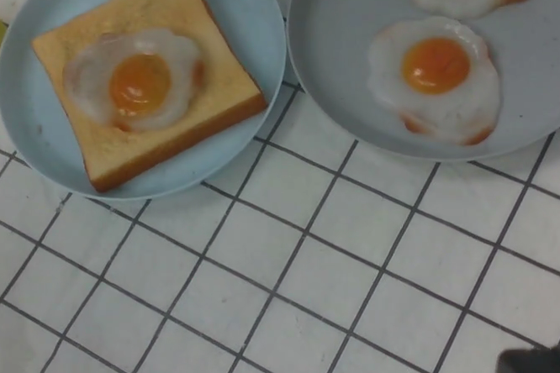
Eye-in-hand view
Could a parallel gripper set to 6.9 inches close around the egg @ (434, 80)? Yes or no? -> yes
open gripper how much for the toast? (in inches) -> 4.3 inches
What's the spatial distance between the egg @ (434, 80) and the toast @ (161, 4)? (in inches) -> 7.0 inches
